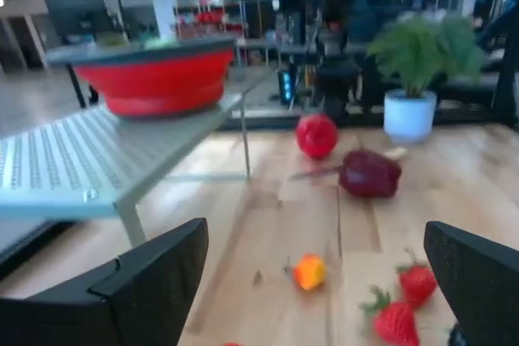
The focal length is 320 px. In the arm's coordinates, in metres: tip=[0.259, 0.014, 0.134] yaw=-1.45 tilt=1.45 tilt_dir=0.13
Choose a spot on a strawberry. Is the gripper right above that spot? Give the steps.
Strawberry: pixel (391, 314)
Where the gripper would land: below the picture
Gap right in the picture ≈ 0.061 m
Gap up in the picture ≈ 0.085 m
Picture right, in the arm's axes = (cos(yaw), sin(yaw)) = (cos(-1.45), sin(-1.45)) = (0.121, -0.993)
Picture up, in the arm's axes = (-sin(yaw), cos(yaw)) = (0.993, 0.121)
Move = gap right * picture right + gap up * picture up = 0.061 * (0.121, -0.993) + 0.085 * (0.993, 0.121) = (0.092, -0.050) m
New position = tip + move = (0.259, 0.014) + (0.092, -0.050) = (0.351, -0.036) m
Distance to move = sqrt(0.092^2 + (-0.050)^2) = 0.105 m
Lined up (within 0.02 m)? 0.105 >= 0.02, so no
